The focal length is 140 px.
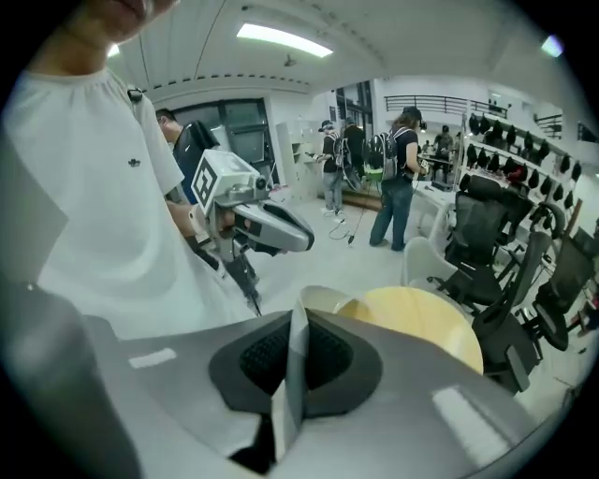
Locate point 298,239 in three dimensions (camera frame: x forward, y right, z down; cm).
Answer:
(16.9, -0.1, 0.1)

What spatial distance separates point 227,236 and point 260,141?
3523 millimetres

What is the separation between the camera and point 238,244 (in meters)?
0.21

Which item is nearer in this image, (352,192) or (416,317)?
(416,317)

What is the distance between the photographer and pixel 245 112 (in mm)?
2356

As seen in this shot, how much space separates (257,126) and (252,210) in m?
3.58

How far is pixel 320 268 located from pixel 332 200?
5.235 ft

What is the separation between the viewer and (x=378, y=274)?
1477 millimetres

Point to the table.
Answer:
(422, 323)

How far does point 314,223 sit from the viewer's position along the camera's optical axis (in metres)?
2.54

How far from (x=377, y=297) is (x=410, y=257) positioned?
1.085 feet

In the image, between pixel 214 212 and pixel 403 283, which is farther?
pixel 403 283

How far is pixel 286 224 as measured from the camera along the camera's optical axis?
0.18m

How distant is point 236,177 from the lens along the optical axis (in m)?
0.18

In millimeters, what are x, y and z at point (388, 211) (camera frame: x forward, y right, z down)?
(1579, 1114, -335)

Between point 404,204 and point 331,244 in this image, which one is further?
point 331,244

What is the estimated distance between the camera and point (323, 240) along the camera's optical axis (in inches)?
82.84

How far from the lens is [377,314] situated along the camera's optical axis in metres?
0.44
